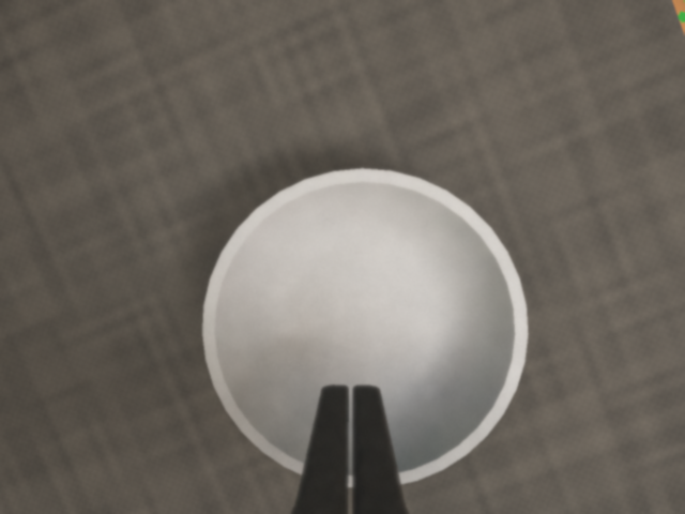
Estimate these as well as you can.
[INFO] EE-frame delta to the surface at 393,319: Right 1.2 cm, then up 0.2 cm, then forward 2.5 cm
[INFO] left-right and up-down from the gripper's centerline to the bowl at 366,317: Right 0.4 cm, then up 0.2 cm
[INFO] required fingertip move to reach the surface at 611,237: Right 7.1 cm, then up 2.1 cm, then forward 3.7 cm
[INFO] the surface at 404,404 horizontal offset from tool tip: Right 1.5 cm
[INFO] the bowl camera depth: 12.9 cm
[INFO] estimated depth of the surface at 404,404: 12.9 cm
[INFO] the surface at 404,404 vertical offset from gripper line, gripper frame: Down 1.9 cm
